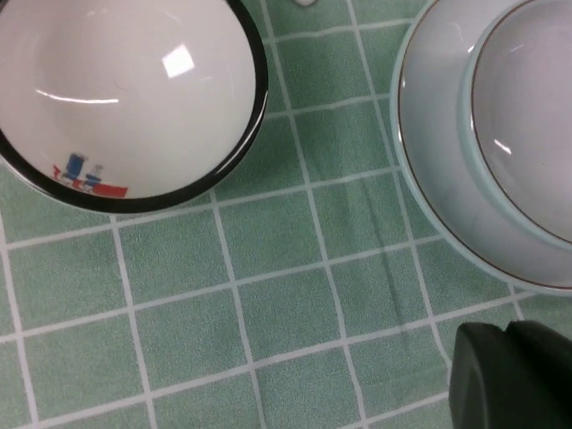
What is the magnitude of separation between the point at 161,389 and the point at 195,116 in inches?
4.93

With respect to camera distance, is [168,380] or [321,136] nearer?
[168,380]

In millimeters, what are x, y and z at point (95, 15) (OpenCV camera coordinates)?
(-82, -86, 245)

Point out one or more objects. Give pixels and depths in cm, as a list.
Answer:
- white bowl (117, 85): 25.5 cm

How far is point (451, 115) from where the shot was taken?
0.909ft

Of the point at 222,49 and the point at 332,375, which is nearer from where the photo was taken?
the point at 222,49

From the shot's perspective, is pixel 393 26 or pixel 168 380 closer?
pixel 168 380

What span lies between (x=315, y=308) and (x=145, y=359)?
8.4cm

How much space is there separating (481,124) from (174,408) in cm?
20.3

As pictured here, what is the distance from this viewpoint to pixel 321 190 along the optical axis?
0.947ft

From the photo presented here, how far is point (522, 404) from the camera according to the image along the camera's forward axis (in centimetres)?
8.8

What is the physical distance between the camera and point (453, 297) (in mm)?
293

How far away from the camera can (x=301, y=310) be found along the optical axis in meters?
0.276

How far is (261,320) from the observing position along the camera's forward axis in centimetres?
27.1

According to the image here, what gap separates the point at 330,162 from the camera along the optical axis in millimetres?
292

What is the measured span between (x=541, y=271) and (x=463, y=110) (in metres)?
0.089

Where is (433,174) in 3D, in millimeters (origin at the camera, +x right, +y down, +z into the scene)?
(72, -20, 277)

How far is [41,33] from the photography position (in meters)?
0.236
